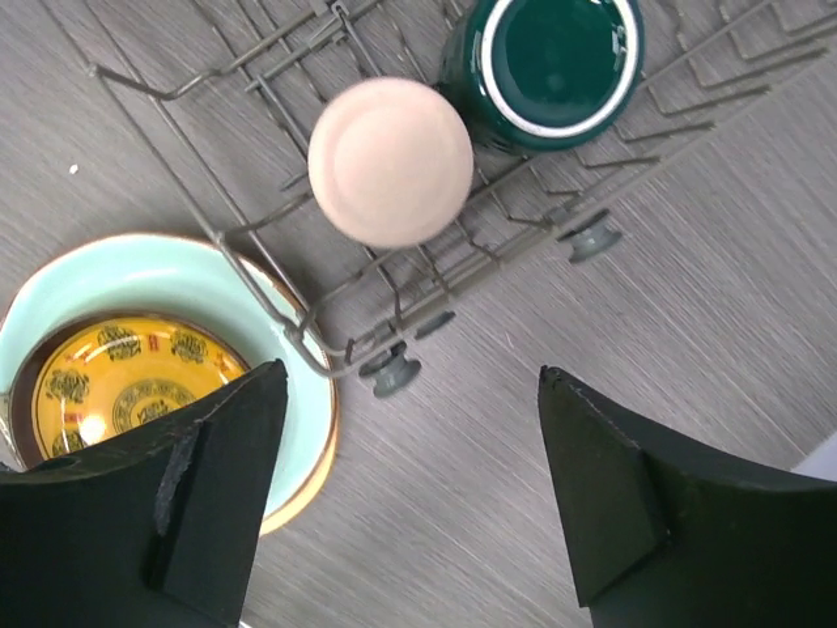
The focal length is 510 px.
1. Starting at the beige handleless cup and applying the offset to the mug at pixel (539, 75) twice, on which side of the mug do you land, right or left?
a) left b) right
b)
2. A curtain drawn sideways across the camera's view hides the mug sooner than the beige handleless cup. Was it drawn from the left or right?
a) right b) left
a)
